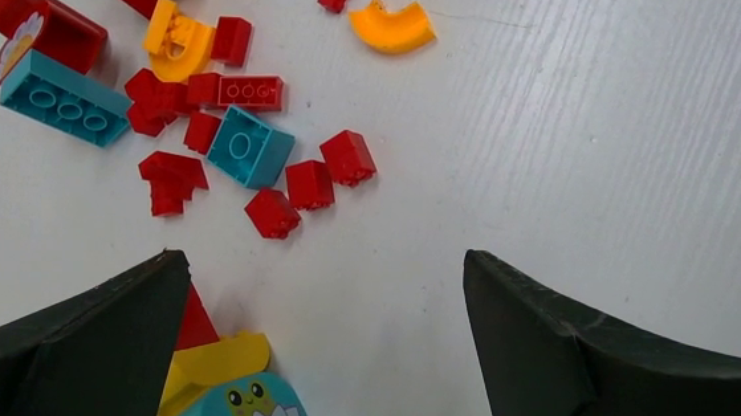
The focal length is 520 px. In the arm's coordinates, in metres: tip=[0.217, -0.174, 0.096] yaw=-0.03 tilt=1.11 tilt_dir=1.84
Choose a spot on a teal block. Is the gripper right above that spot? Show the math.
Teal block: at (41, 90)
Going straight down, the gripper lands at: (430, 266)
Error right in the image ≈ -0.200 m
Error up in the image ≈ 0.098 m
Image right, in the arm's axes = (cos(yaw), sin(yaw)) = (cos(-0.03), sin(-0.03)) = (1.000, -0.030)
Image up, in the arm's axes = (-sin(yaw), cos(yaw)) = (0.030, 1.000)
Move = error right × image right + error up × image up = -0.200 × (1.000, -0.030) + 0.098 × (0.030, 1.000) = (-0.197, 0.104) m
New position = tip + move = (0.217, -0.174) + (-0.197, 0.104) = (0.020, -0.070) m
Distance to move = √((-0.197)² + 0.104²) = 0.223 m
Lined up (within 0.02 m)? 0.223 ≥ 0.02, so no
